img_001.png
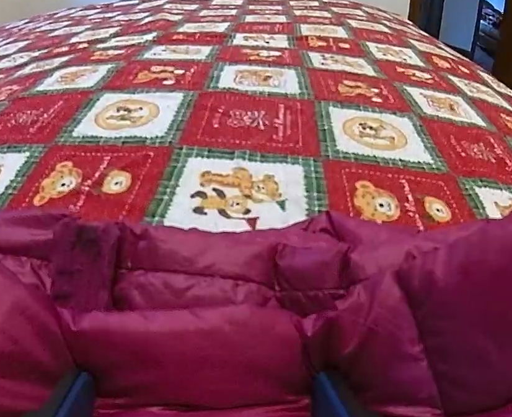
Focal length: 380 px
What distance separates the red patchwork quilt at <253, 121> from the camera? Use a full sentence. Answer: Along the camera's viewing axis, the red patchwork quilt at <253, 121> is 28.2 cm out.
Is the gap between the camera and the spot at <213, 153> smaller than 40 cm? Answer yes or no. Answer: yes
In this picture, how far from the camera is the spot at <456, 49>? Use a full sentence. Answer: The spot at <456, 49> appears at a camera distance of 343.7 cm.
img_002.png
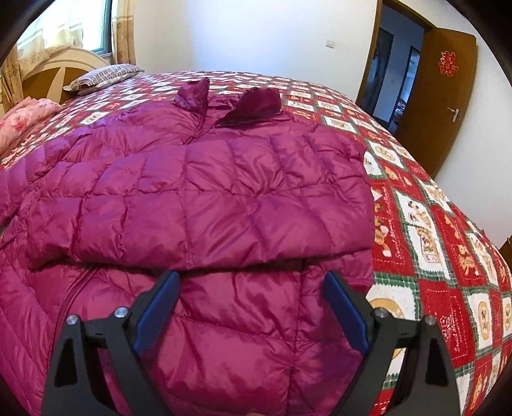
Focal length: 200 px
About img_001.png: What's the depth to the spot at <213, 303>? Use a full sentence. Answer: From where the picture was taken, the spot at <213, 303> is about 10.9 cm away.
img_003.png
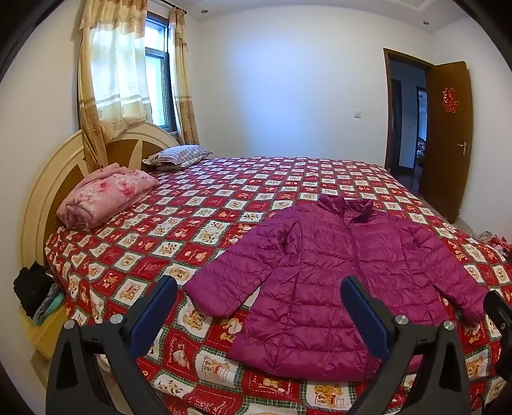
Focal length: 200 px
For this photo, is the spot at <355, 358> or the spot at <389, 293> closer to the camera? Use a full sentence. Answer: Of the spot at <389, 293> and the spot at <355, 358>, the one nearer the lens is the spot at <355, 358>.
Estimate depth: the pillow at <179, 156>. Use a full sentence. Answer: The depth of the pillow at <179, 156> is 145.4 cm.
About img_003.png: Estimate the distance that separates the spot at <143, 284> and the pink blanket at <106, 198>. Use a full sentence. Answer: The spot at <143, 284> and the pink blanket at <106, 198> sit about 59.1 cm from each other.
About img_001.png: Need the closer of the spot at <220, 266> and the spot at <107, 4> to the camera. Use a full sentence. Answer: Depth-wise, of the spot at <220, 266> and the spot at <107, 4>, the nearer is the spot at <220, 266>.
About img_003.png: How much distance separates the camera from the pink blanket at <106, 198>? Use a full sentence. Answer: The z-distance from the camera to the pink blanket at <106, 198> is 71.5 cm.
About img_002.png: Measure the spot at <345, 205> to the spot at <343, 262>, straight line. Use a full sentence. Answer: The spot at <345, 205> and the spot at <343, 262> are 5.1 cm apart.
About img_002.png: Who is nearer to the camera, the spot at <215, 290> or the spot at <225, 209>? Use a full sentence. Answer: Measured from the camera, the closer of the spot at <215, 290> and the spot at <225, 209> is the spot at <215, 290>.
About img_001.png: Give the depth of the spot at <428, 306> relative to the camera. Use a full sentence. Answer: The depth at the spot at <428, 306> is 9.8 cm.
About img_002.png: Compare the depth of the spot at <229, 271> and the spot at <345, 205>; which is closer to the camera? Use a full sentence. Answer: Between the spot at <345, 205> and the spot at <229, 271>, the nearer to the camera turns out to be the spot at <229, 271>.
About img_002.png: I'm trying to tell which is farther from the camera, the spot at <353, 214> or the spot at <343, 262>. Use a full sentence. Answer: Checking the spot at <353, 214> against the spot at <343, 262>, the farther from the camera turns out to be the spot at <353, 214>.
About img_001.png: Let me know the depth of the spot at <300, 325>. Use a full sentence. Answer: The camera sees the spot at <300, 325> at a depth of 10.8 cm.
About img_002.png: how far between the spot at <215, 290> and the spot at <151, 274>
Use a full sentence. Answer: The spot at <151, 274> lies at a distance from the spot at <215, 290> of about 4.5 cm.
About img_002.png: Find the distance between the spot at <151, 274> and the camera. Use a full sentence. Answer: The depth of the spot at <151, 274> is 11.1 cm.
